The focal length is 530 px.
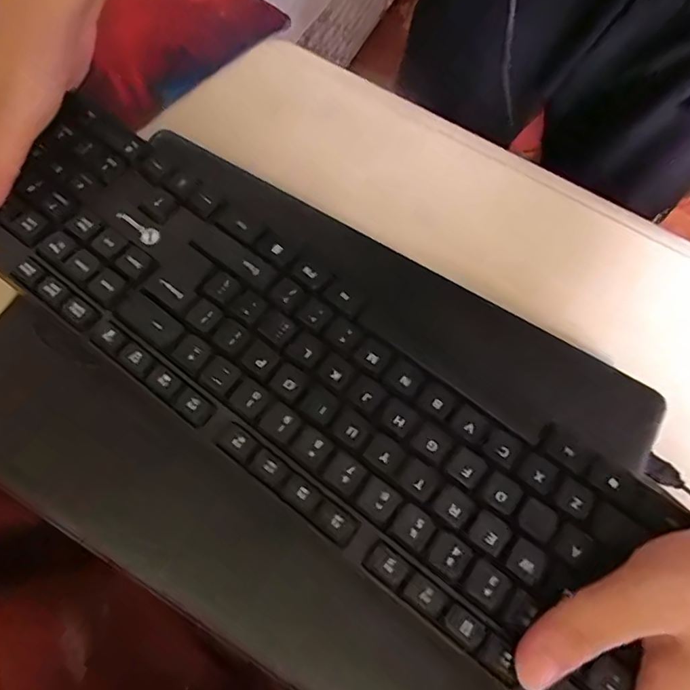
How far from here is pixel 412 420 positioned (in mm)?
262

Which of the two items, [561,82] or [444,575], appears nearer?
[444,575]

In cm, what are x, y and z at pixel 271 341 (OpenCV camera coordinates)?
(-3.9, -0.2, 26.9)

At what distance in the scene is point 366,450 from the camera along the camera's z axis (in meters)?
0.252

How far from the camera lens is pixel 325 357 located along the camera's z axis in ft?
0.882

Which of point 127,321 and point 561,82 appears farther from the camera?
point 561,82

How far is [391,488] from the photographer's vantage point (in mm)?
246

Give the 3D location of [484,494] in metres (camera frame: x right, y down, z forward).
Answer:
(0.063, 0.069, 0.252)

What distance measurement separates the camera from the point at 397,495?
24.5cm

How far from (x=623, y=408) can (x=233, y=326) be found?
0.219m

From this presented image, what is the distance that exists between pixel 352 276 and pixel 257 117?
0.199m

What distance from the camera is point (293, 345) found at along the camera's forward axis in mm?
270

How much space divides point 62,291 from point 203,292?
0.072 metres

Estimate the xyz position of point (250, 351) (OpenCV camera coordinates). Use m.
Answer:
(-0.048, 0.003, 0.265)

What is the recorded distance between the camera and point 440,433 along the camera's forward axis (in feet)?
0.854

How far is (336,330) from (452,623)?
0.466 feet

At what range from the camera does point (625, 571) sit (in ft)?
0.711

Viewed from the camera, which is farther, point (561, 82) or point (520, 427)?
point (561, 82)

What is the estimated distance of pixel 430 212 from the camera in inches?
17.24

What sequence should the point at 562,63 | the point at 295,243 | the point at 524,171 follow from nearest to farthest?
1. the point at 295,243
2. the point at 524,171
3. the point at 562,63

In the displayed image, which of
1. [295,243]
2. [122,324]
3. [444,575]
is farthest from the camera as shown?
[295,243]

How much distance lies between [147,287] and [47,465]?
19.3 cm

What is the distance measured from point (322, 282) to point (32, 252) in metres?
0.157
